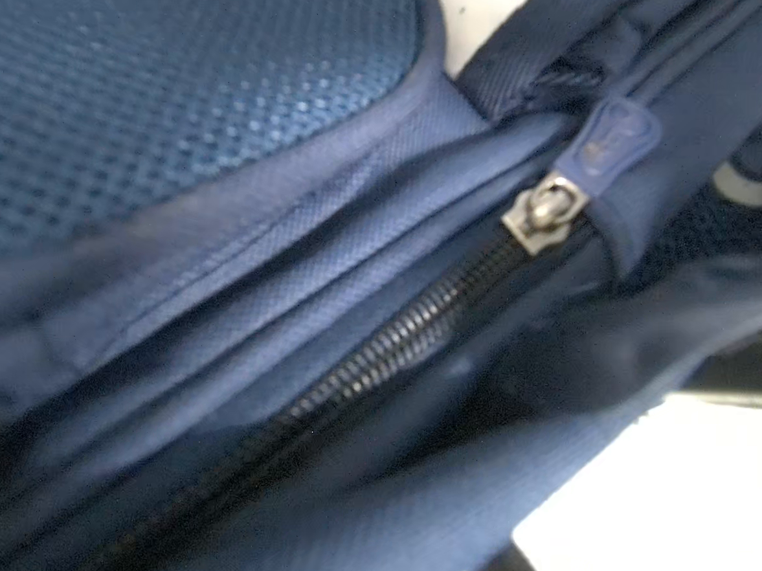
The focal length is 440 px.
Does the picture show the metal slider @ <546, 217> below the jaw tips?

no

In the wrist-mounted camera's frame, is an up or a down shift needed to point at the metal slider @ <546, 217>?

up

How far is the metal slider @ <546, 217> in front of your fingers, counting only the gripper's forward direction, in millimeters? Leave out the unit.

10

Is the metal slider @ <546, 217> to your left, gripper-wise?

no

